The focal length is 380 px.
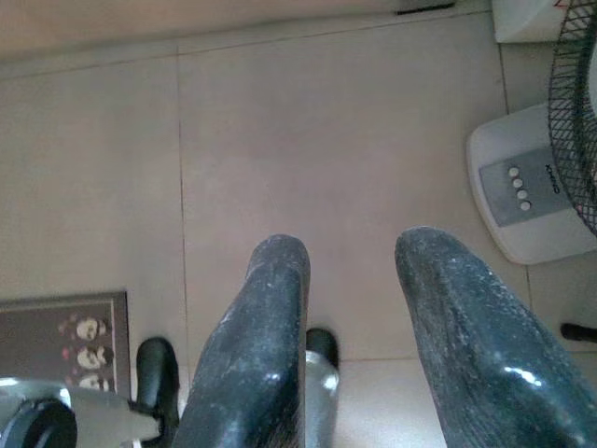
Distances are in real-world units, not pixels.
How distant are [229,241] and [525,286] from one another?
50.6cm

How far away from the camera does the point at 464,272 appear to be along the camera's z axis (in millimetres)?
70

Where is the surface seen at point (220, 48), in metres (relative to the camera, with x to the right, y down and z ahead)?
(-0.142, -0.319, 0.687)

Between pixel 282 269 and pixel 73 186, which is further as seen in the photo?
pixel 73 186

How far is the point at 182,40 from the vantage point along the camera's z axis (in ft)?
2.27

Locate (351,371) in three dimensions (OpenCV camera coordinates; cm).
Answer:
(9.2, 25.7, 62.0)

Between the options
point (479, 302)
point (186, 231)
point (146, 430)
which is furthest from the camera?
point (186, 231)

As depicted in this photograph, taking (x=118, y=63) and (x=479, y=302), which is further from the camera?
(x=118, y=63)

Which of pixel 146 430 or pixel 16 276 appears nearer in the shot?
pixel 146 430

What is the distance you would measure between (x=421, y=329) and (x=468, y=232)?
0.60m

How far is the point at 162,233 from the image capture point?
674mm

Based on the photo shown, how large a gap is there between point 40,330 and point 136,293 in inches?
7.45

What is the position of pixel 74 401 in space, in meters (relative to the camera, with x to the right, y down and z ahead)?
(-0.215, 0.176, 0.356)

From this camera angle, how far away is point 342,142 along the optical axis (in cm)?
66.0

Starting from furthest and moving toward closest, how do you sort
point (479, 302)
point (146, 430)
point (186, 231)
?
point (186, 231)
point (146, 430)
point (479, 302)

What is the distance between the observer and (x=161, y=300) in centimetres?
66.5

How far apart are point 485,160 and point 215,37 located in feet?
1.73

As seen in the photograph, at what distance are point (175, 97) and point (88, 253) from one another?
331 mm

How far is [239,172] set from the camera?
2.201 ft

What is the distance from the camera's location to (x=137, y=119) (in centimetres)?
69.1

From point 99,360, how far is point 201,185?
364 millimetres

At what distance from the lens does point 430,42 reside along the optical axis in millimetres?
665

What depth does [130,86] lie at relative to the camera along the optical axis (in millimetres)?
695
